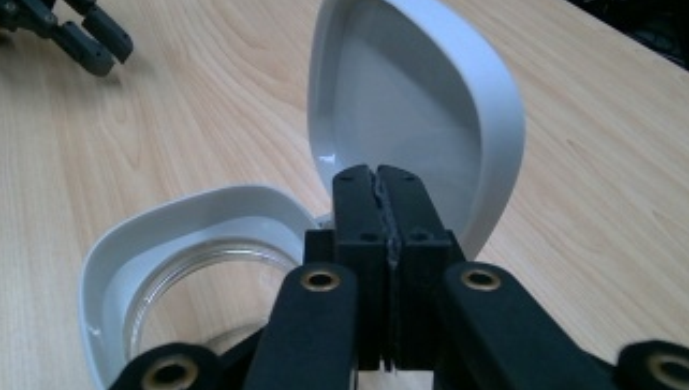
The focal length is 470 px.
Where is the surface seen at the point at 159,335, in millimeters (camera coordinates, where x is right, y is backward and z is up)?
(-92, -234, -70)

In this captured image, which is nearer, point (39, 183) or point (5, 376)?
point (5, 376)

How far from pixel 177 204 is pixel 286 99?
21.4cm

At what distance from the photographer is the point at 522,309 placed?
0.213ft

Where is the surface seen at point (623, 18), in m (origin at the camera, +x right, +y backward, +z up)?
(1.157, -1.913, 0.736)

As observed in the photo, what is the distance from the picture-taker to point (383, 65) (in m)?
0.166

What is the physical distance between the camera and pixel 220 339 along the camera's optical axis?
0.775 ft

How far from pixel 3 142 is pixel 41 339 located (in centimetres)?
15.8

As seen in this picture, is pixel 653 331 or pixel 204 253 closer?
pixel 204 253

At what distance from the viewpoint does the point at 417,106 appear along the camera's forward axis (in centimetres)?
15.9

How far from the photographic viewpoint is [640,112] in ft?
1.278

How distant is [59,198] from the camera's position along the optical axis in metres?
0.284

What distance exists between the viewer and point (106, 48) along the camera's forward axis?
336 millimetres

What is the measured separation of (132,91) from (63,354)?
20.7cm

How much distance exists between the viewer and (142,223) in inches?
6.39

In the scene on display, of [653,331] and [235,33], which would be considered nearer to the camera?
[653,331]

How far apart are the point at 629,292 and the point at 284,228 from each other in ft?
0.708

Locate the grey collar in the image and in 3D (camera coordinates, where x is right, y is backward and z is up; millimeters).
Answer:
(192, 226), at (-56, -172, -11)
